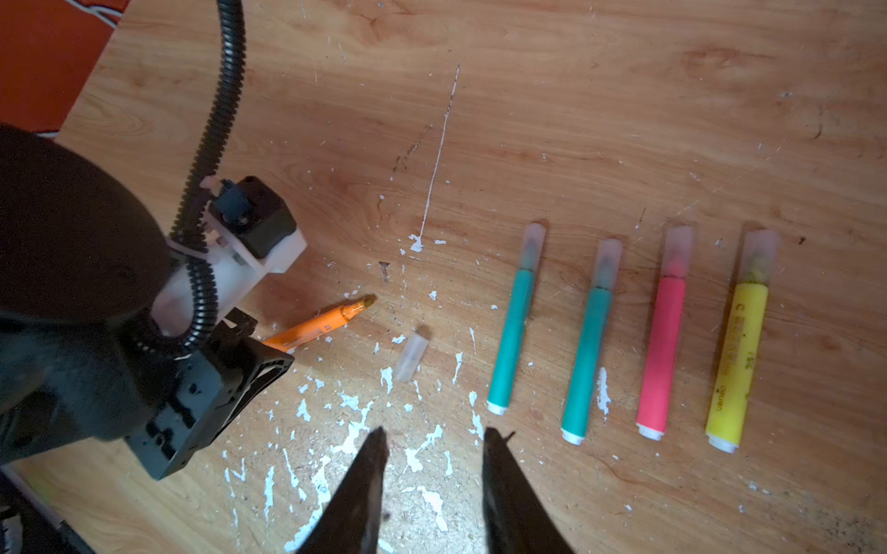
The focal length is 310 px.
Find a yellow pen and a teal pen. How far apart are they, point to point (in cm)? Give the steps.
Yellow pen: at (741, 354), depth ≈ 19.1 cm
Teal pen: at (513, 327), depth ≈ 22.7 cm
Difference in the image plane ≈ 13.1 cm
Depth difference = 22.7 − 19.1 = 3.6 cm
Total distance = √(difference in the image plane² + depth difference²) = √(13.1² + 3.6²) = 13.6 cm
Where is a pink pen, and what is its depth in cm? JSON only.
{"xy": [665, 344], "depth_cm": 20.2}
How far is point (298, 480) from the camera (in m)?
0.25
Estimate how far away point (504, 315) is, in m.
0.24
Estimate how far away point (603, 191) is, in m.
0.24
